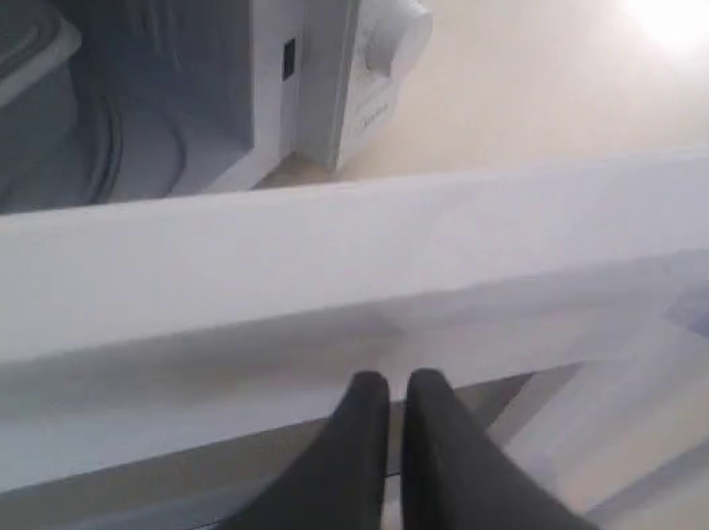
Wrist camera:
Q: Is the gripper more to the left than the container seen at (10, 44) is?
A: No
B: Yes
A: A: No
Q: Is the gripper going to be short of the container seen at (10, 44) even after moving 8.3 cm in the direction it points?
A: Yes
B: No
A: A: Yes
Q: End effector frame, image vertical: up or down toward the container seen at (10, 44)?
A: up
B: down
A: A: up
